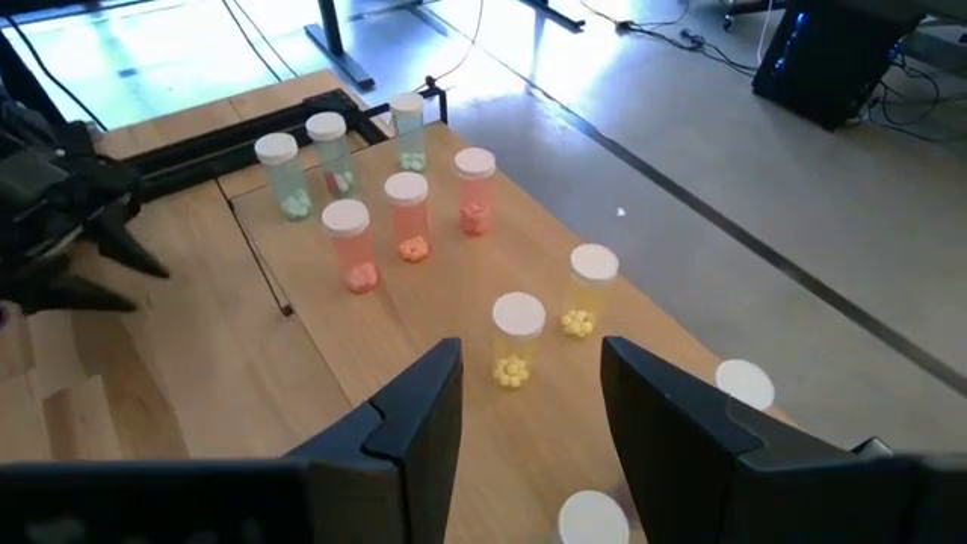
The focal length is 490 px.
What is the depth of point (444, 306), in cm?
32.2
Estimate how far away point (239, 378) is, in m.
0.443
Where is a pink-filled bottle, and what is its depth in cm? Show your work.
Position in the image: (343, 213)
Edges: (335, 250), (373, 241)
Apparent size = √((373 − 335)² + (250 − 241)²) = 39 px
True size ≈ 2.3 cm
Depth = focal length × true size ÷ apparent size = 490 × 2.3 ÷ 39 = 28.9 cm
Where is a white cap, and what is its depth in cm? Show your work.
Position in the image: (593, 522)
Edges: (558, 517), (626, 517)
Apparent size = 626 − 558 = 68 px
True size ≈ 2.6 cm
Depth = focal length × true size ÷ apparent size = 490 × 2.6 ÷ 68 = 18.7 cm
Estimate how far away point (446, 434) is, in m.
0.083
